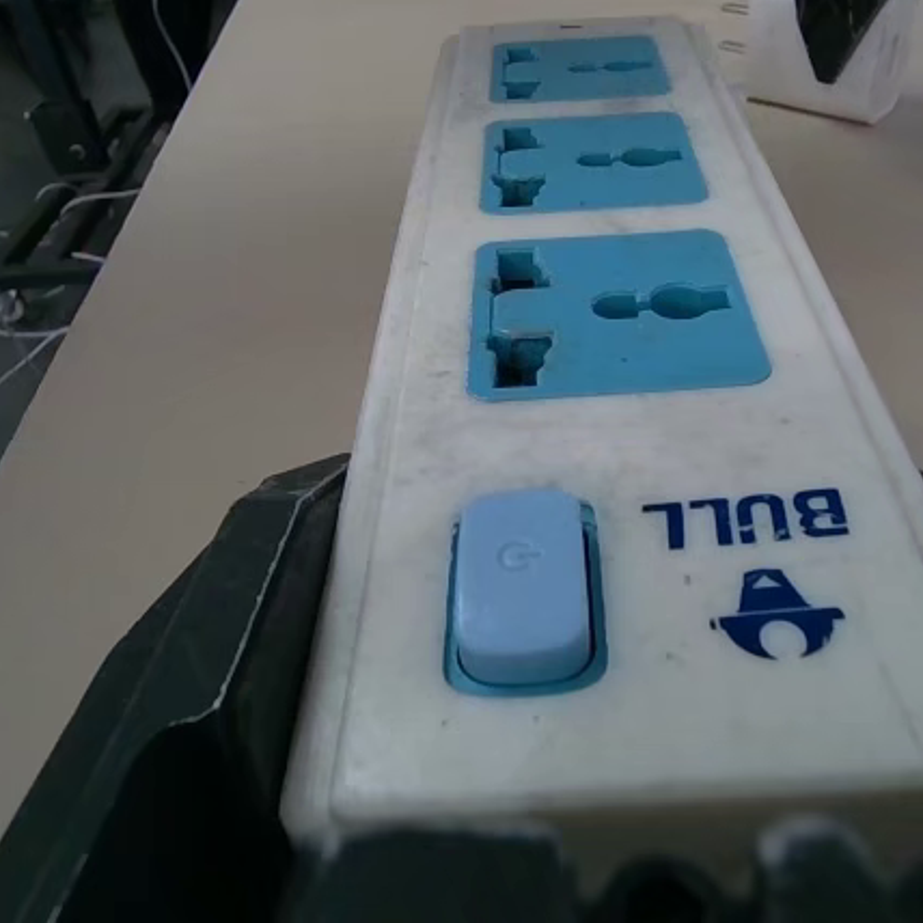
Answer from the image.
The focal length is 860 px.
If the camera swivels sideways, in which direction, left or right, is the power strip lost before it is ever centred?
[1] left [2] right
[1]
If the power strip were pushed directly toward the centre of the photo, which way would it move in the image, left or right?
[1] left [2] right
[1]
